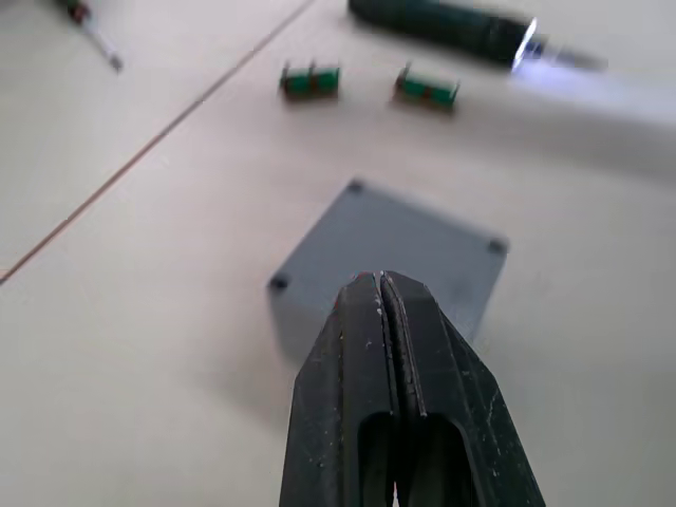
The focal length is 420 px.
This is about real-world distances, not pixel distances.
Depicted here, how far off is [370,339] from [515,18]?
0.377m

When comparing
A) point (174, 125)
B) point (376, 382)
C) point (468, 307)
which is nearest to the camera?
point (376, 382)

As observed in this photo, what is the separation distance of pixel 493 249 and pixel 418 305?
0.344 ft

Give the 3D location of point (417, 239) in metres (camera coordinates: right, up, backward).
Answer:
(0.032, 0.005, -0.168)

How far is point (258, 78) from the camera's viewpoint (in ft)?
1.102

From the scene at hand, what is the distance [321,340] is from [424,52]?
0.366 m

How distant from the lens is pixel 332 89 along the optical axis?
32.4 cm

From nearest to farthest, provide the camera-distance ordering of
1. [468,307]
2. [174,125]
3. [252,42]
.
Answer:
[468,307] < [174,125] < [252,42]

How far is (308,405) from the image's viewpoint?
0.061 metres

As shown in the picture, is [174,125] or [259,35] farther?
[259,35]

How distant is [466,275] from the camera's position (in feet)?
0.524

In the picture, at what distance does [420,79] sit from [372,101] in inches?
1.64

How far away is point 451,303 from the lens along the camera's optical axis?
152 millimetres

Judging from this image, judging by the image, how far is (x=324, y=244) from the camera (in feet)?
0.541

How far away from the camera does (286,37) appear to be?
0.378 m

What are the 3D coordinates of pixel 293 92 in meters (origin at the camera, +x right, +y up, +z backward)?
(-0.035, 0.122, -0.320)

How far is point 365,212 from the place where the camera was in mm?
176

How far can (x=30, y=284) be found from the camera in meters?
0.214

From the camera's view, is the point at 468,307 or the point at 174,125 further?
the point at 174,125

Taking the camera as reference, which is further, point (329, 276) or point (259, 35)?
point (259, 35)

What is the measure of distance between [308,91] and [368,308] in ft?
0.925

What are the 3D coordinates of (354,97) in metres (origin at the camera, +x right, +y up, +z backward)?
(0.012, 0.120, -0.323)

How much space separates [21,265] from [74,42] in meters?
0.242
